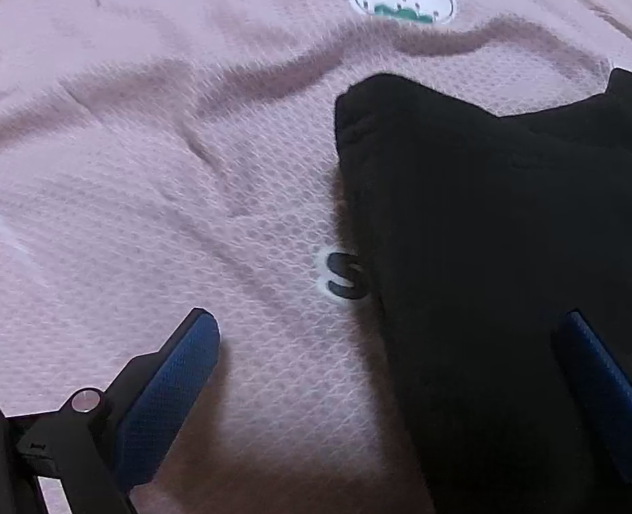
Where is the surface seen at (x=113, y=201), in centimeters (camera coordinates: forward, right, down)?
(14.6, -7.8, -1.8)

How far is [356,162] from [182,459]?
11.5 cm

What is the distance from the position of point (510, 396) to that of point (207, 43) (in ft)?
0.653

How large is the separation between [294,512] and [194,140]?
135mm

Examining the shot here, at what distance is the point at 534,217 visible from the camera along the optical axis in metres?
0.136

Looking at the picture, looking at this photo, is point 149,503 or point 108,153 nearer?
point 149,503

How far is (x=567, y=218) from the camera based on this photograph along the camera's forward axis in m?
0.138

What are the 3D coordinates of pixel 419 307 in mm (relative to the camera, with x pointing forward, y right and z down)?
(123, 30, 15)

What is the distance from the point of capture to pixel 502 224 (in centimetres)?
13.3

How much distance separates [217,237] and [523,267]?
10.6 cm

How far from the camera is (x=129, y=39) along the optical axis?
190mm

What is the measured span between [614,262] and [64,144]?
9.11 inches

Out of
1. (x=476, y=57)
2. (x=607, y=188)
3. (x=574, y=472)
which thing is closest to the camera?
(x=574, y=472)

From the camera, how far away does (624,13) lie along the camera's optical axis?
239 millimetres

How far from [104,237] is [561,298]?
6.52 inches

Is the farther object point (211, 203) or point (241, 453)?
point (211, 203)

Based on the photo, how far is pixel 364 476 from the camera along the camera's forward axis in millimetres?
125

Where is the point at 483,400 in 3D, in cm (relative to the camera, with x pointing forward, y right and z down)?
(11.2, 4.7, 4.4)

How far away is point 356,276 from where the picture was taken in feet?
0.482

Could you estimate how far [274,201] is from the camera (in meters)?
0.151

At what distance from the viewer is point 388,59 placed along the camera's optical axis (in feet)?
0.575

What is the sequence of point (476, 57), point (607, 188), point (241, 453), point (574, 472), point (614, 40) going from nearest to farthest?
point (574, 472)
point (241, 453)
point (607, 188)
point (476, 57)
point (614, 40)
